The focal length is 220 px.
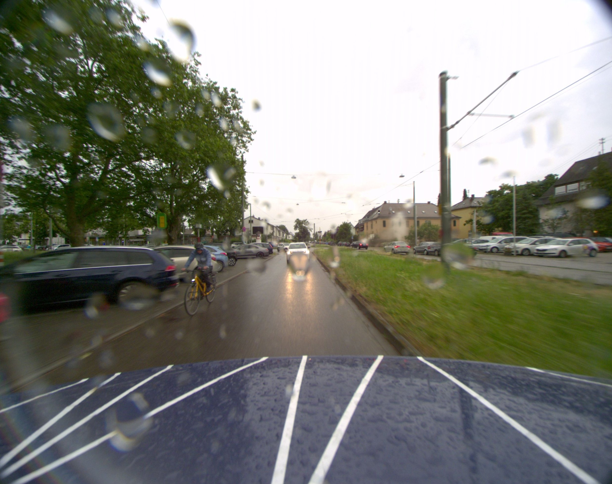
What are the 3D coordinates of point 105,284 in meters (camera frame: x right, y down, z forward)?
(-4.70, 1.00, 5.25)

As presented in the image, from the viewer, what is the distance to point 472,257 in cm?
1960

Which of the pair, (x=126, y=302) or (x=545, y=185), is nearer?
(x=126, y=302)

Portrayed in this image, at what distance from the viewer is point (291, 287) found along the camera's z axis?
27.4 feet

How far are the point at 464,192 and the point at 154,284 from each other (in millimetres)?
89868

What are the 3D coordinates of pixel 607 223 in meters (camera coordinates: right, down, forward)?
(34.85, -2.13, 25.93)

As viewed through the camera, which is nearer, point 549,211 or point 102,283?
point 102,283

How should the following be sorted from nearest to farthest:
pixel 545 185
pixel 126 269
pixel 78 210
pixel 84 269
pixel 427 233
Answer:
pixel 84 269
pixel 126 269
pixel 78 210
pixel 545 185
pixel 427 233

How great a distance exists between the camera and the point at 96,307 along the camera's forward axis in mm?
5197

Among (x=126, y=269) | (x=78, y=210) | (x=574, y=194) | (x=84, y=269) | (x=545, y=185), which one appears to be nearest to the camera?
(x=84, y=269)

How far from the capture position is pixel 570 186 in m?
32.3

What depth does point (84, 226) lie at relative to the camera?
1495 centimetres

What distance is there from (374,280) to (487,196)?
159 ft

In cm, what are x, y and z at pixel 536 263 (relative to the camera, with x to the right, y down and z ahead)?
(1558, 143, 1511)

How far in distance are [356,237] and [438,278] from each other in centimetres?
6708

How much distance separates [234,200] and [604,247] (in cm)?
3681

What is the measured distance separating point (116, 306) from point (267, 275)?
21.9ft

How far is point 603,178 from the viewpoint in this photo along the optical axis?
26.8 meters

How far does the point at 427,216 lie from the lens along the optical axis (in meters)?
52.5

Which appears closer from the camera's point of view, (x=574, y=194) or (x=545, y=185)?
(x=574, y=194)

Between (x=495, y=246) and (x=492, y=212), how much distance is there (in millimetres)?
22597

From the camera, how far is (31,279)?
4.78m

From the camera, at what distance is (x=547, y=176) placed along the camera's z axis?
40.2 meters
